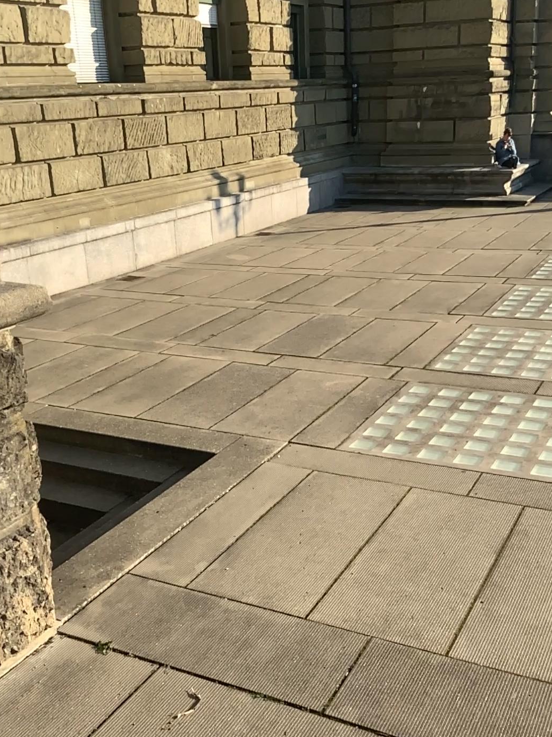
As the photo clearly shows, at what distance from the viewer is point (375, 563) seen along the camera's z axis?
4.69 metres

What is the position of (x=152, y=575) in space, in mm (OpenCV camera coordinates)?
(-700, 1176, 4778)

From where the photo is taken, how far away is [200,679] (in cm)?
385

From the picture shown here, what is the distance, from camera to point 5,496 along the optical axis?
3806 mm

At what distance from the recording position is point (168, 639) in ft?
13.7

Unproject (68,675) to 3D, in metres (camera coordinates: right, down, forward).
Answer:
(-0.97, 1.44, 3.93)

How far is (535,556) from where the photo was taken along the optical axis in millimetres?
4656

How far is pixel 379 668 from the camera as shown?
3.87 m

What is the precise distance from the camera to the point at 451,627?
4105 mm

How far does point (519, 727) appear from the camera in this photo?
3464mm

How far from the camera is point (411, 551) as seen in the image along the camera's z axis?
15.7 feet
